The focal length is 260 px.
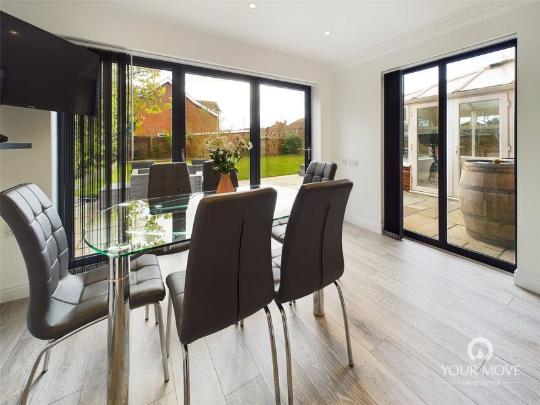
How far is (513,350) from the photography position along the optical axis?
1611mm

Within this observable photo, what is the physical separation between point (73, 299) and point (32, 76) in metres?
1.68

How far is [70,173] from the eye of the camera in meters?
2.56

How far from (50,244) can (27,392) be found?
64 cm

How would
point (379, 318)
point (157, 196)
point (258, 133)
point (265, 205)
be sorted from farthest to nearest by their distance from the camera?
point (258, 133) > point (157, 196) > point (379, 318) > point (265, 205)

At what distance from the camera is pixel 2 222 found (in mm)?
2176

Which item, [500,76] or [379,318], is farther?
[500,76]

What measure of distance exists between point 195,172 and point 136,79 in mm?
1243

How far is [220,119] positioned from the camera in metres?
3.66

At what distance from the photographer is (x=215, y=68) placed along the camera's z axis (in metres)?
3.44

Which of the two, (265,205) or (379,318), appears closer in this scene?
(265,205)

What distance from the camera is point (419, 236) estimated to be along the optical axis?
3.51m

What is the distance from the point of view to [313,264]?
1394 millimetres

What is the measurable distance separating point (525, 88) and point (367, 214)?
2.25 meters

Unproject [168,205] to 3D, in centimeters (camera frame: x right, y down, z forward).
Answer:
(-79, 3, 207)

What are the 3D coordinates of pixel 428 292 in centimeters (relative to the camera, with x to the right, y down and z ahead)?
(136, 78, 229)

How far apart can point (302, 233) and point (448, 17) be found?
119 inches

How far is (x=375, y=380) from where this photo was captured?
4.65ft

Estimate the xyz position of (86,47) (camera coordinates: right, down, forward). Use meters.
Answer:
(-1.78, -1.51, 2.57)

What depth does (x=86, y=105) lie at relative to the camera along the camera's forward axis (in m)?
2.37

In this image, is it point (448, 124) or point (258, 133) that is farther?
point (258, 133)

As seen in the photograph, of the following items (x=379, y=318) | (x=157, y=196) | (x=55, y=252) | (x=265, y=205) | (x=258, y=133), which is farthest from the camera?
(x=258, y=133)

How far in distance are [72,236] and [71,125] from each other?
108 centimetres
